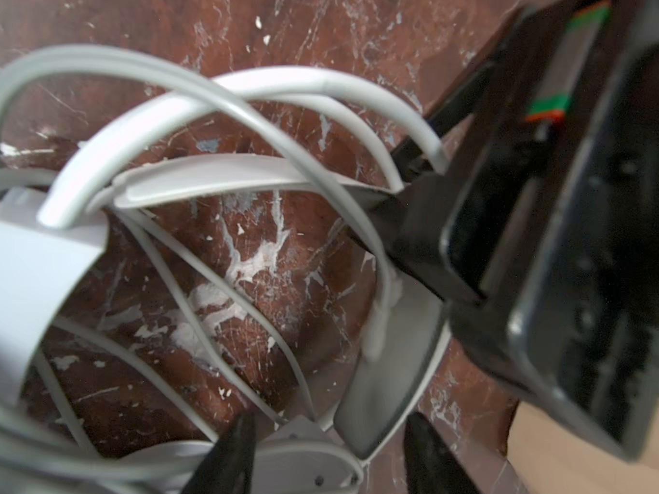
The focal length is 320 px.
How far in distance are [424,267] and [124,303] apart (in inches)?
4.93

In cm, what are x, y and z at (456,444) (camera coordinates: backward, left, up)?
(-29.2, -11.1, -16.1)

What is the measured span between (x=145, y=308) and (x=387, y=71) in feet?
0.50

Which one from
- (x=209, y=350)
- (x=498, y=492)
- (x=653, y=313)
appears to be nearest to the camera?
(x=653, y=313)

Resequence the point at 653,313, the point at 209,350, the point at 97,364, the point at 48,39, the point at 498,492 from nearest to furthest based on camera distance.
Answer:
1. the point at 653,313
2. the point at 48,39
3. the point at 97,364
4. the point at 209,350
5. the point at 498,492

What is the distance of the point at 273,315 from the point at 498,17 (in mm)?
197

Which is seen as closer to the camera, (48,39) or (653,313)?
(653,313)

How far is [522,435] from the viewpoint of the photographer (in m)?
0.30

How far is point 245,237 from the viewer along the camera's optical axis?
0.496 ft

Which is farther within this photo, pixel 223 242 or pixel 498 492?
pixel 498 492

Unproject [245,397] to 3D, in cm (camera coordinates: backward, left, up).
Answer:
(-17.7, 4.6, -7.6)

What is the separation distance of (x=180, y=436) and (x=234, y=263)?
88 millimetres

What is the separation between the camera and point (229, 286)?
5.69 inches

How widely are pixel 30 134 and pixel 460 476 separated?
155 mm

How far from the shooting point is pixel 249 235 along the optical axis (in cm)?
15.2

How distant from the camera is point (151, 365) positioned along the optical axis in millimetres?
149

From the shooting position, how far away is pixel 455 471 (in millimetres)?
70

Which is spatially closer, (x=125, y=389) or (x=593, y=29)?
(x=593, y=29)

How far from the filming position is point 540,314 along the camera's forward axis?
52 millimetres

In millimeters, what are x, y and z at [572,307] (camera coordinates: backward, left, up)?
(-57, -41, -10)

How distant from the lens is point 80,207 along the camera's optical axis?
0.206 feet

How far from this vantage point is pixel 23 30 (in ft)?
0.32

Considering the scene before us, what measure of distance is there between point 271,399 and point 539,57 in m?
0.18
